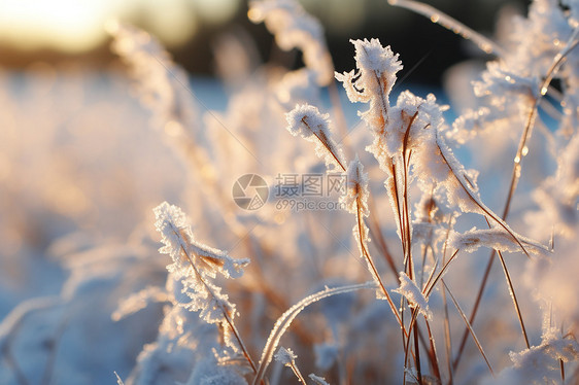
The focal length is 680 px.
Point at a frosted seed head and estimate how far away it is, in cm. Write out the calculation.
Position in the image: (316, 133)
Opposite edges: (295, 108), (344, 169)
Apparent size = √((344 − 295)² + (169 − 108)²) = 78 px
Physical size ≈ 2.6 cm
Depth = focal length × physical size / apparent size = 680 × 2.6 / 78 = 22.7 cm
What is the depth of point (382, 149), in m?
0.223
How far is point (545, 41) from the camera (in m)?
0.308
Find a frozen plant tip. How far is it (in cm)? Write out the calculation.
Position in the image: (201, 274)
Opposite edges: (162, 204), (252, 369)
Apparent size = √((252 − 162)² + (369 − 204)²) = 188 px
Physical size ≈ 6.5 cm
Depth = focal length × physical size / apparent size = 680 × 6.5 / 188 = 23.5 cm
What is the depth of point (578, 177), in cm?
20.8
